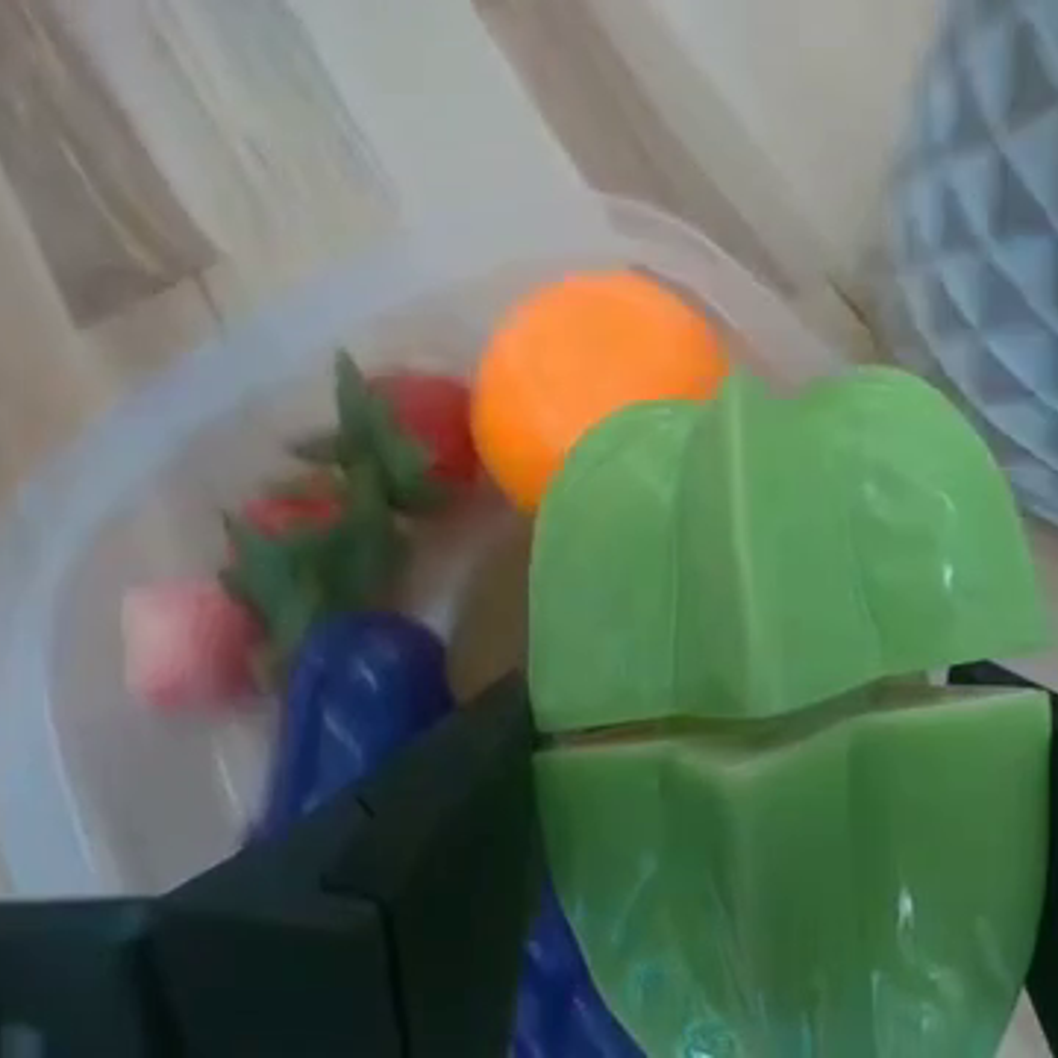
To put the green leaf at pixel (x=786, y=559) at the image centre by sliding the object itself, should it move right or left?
Left.
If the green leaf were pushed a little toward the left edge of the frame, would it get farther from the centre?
No.
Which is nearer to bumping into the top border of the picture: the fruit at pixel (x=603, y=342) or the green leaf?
The fruit.
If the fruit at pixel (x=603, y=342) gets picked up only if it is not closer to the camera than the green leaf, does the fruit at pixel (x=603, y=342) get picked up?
Yes.
